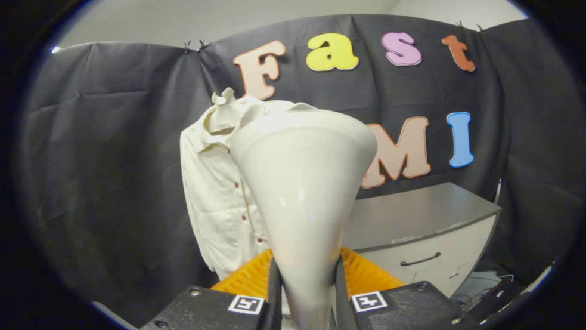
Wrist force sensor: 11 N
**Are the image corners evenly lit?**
No, the corners are dark from heavy vignetting.

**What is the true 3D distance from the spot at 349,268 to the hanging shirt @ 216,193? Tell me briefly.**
My estimate is 498 millimetres.

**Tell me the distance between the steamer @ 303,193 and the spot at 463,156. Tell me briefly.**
Around 989 millimetres.

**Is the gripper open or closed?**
Closed around an object

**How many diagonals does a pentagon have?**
Five

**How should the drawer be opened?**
Grip its dark handle and pull straight out gently.

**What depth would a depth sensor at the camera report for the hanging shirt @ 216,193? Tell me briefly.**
Roughly 524 millimetres from the viewpoint.

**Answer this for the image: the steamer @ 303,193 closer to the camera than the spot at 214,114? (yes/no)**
Yes

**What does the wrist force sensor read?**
11 N

